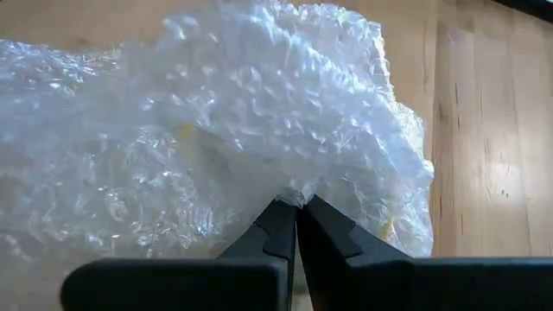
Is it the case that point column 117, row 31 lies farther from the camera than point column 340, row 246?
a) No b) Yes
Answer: b
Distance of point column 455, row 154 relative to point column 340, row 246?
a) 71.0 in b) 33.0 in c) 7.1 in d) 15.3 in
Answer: c
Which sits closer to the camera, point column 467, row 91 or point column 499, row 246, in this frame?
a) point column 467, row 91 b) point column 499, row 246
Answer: b
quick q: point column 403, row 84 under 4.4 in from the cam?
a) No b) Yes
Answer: a
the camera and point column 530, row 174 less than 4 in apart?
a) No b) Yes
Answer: a
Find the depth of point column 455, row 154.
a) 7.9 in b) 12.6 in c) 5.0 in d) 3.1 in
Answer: a
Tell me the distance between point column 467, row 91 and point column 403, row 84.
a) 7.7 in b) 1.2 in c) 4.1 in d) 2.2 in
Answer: d
